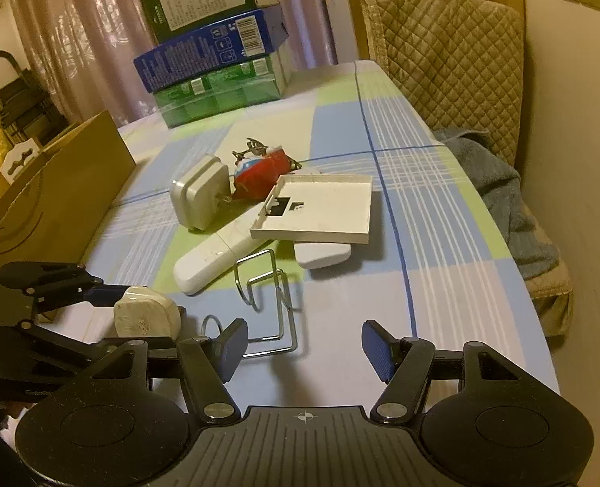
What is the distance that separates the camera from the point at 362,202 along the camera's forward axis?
9.55 inches

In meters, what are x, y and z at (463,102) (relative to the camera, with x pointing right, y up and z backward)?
(0.404, 0.359, -0.594)

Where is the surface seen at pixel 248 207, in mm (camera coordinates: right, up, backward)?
(-54, 37, -302)

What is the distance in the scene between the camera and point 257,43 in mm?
431

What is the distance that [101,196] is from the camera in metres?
0.384

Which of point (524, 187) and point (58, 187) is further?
point (524, 187)

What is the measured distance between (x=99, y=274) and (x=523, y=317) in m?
0.416

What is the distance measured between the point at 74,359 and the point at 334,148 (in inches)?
13.27

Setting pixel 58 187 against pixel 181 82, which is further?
pixel 181 82

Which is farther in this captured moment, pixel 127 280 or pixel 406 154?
pixel 406 154

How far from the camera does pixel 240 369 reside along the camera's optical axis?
18.1 centimetres

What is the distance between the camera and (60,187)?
11.56 inches

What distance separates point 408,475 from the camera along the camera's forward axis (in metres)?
0.036

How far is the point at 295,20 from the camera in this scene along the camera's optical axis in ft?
3.851

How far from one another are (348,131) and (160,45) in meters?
0.410

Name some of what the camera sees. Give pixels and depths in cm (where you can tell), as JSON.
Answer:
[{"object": "chrome wire rack", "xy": [280, 305]}, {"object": "brown cardboard box", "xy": [57, 187], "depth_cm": 28.8}, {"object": "quilted chair", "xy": [443, 49], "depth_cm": 51.8}]

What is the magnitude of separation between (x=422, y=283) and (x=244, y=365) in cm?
13.6

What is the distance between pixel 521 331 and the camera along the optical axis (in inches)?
5.77
